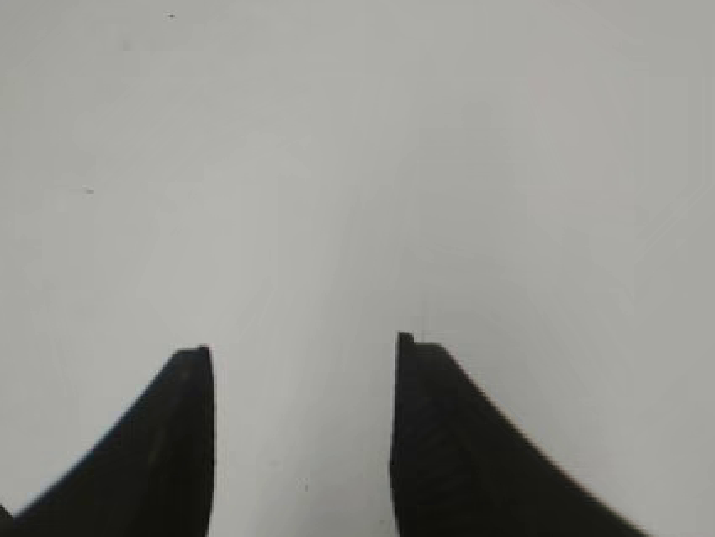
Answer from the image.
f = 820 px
**Camera-to-pixel 497,177 range? [inches] Number only.**
16.5

**Estimate the extra distance from the camera to pixel 22,98 compared with pixel 41,470. [inches] Number only.**
3.8

**Could you tell me how far apart pixel 41,470 and pixel 524,179 really are? [inches] Number only.**
10.3

**depth check: pixel 520,416 beyond pixel 524,179? Answer yes or no.**
No.

**Distance from camera to pixel 192,73: does it exceed 10in? Answer yes or no.**
Yes.

**Work out how far pixel 416,204 is from the camera's viewpoint. [inches] Number only.**
16.1

